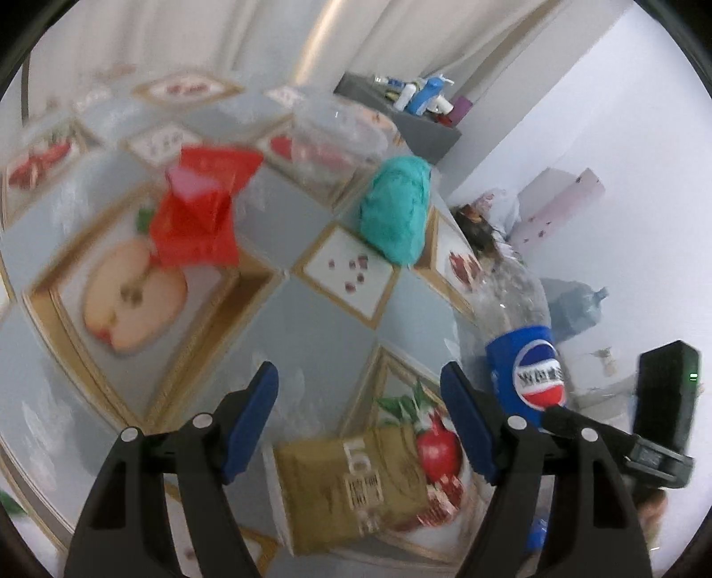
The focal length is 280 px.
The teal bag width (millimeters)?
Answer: 54 mm
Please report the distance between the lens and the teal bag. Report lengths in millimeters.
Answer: 195 mm
